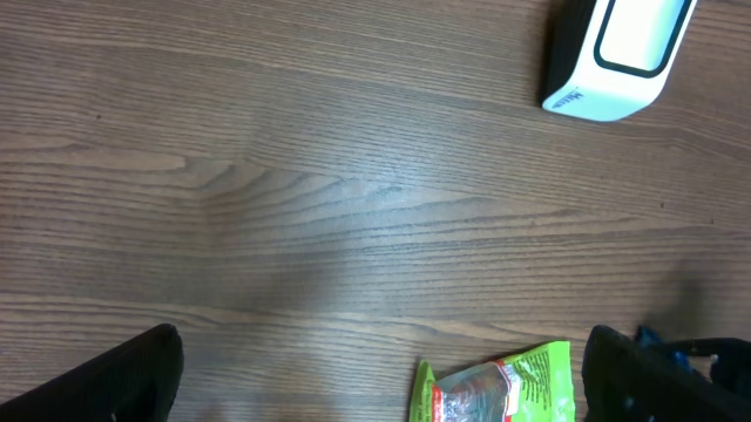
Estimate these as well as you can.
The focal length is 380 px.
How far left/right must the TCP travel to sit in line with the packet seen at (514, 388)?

12.7 cm right

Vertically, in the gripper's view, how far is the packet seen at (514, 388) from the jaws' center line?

22.8 cm down

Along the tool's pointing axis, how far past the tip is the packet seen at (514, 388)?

~17.2 cm

